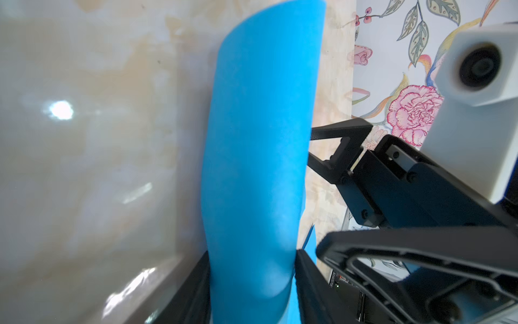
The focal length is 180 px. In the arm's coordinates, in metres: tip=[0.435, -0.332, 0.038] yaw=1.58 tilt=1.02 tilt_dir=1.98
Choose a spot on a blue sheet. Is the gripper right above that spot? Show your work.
Blue sheet: at (268, 56)
Where the gripper would land: (257, 260)
Gap right in the picture ≈ -0.013 m (measured parallel to the ground, though from here the point appears right of the landing spot)
Gap up in the picture ≈ 0.087 m
Picture right, in the arm's axes = (cos(yaw), sin(yaw)) = (cos(1.58), sin(1.58)) = (-0.009, 1.000)
Picture up, in the arm's axes = (-sin(yaw), cos(yaw)) = (-1.000, -0.009)
Move = gap right * picture right + gap up * picture up = -0.013 * (-0.009, 1.000) + 0.087 * (-1.000, -0.009) = (-0.087, -0.014) m
Goal = tip + move = (0.435, -0.332) + (-0.087, -0.014) = (0.348, -0.346) m
Distance to move = sqrt((-0.087)^2 + (-0.014)^2) = 0.088 m
Lined up (within 0.02 m)? 0.088 >= 0.02, so no
